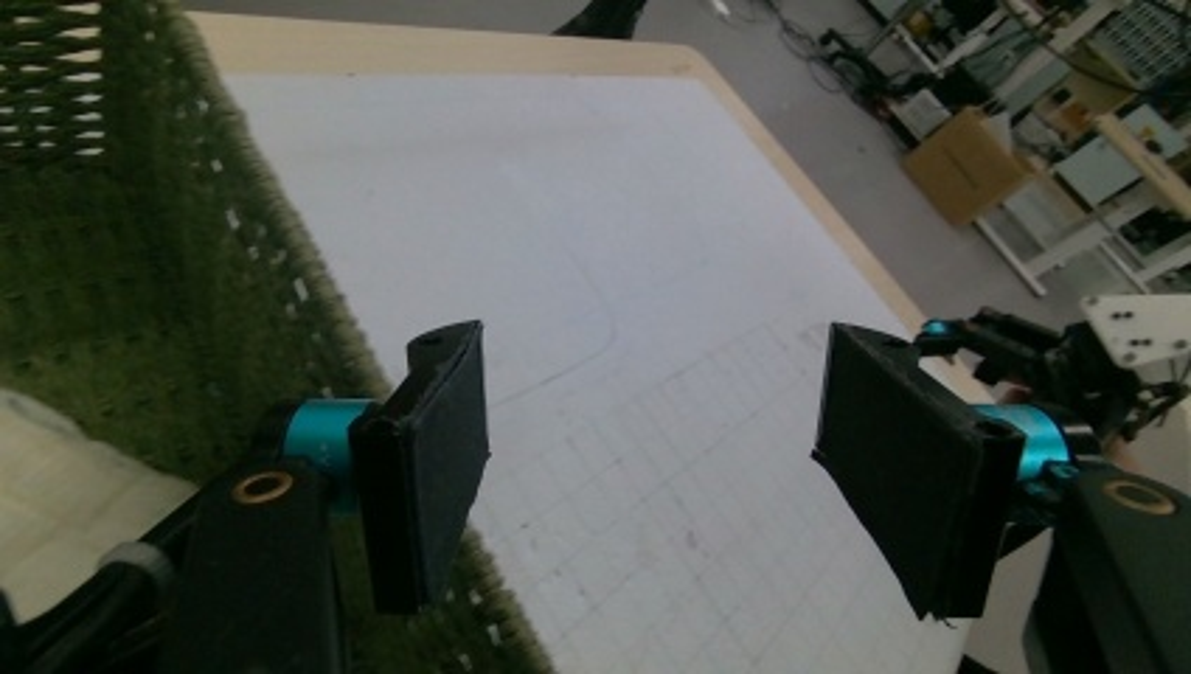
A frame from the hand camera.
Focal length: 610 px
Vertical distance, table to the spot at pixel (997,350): 9.5 centimetres.
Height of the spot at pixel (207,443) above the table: 0.0 centimetres.
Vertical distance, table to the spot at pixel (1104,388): 13.7 centimetres.
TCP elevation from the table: 17.1 centimetres.
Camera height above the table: 24.7 centimetres.
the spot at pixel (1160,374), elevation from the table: 16.5 centimetres.
